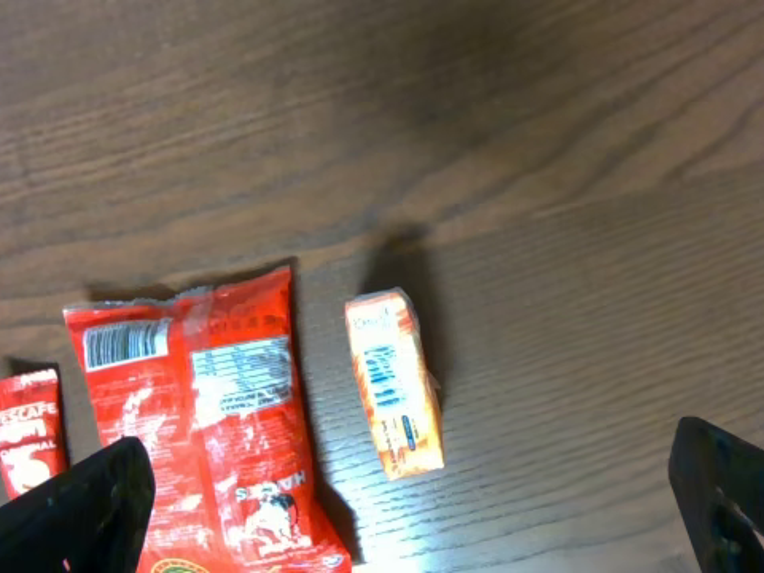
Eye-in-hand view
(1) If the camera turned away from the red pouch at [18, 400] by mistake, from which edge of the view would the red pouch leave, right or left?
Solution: left
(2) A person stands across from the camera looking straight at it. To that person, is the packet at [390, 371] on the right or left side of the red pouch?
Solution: left
